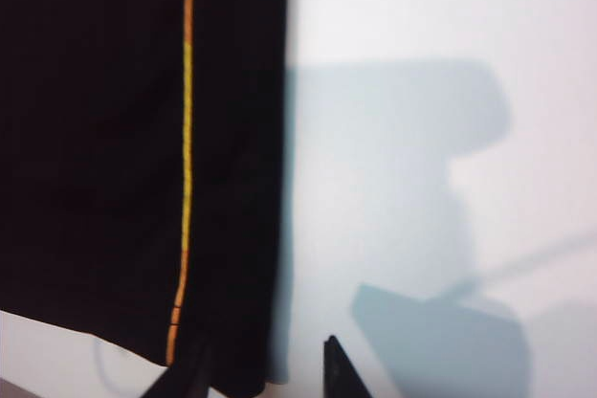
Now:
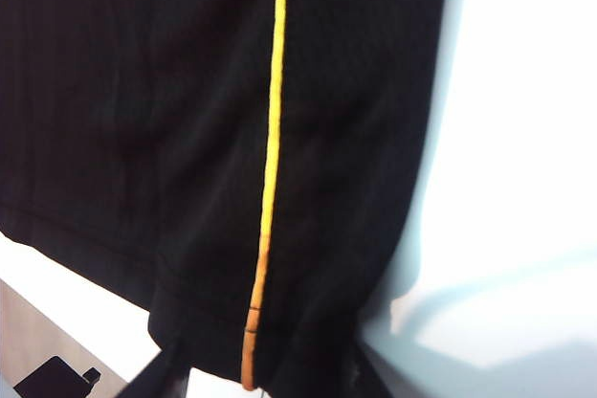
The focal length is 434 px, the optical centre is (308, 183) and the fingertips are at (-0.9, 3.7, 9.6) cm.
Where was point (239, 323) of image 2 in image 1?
[162, 321]
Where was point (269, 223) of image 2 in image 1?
[187, 241]
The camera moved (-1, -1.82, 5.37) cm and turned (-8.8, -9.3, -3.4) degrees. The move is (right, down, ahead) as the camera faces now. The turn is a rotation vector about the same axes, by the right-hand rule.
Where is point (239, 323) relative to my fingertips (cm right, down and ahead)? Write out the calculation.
In image 1: (162, 321)
Lens distortion: small
Corrected for the turn = (162, 321) rotated by (8.8, 9.3, 3.4) degrees = (235, 240)
Parallax in y = 240 − 323 = -83 px
Pixels from centre = 240 − 183 = 57 px
Depth = (focal length × move down − pixels from centre × move ahead) ÷ parallax = (434 × (-1.82) − 57 × 5.37) ÷ (-83) = (-789.88 − 306.09) ÷ (-83) = -1095.97 ÷ (-83) = 13.2 cm
Right of the camera = (x − centre x) × depth ÷ focal length = (239 − 308) × 13.2 ÷ 434 = -2.1 cm
Down from the camera = (y − centre y) × depth ÷ focal length = (323 − 183) × 13.2 ÷ 434 = 4.3 cm
Offset = (right, down, depth) − fingertips = (-2.1, 4.3, 13.2) − (-0.9, 3.7, 9.6) = (-1.2, 0.6, 3.6) cm
If I closed now, would that point be between the fingertips? no
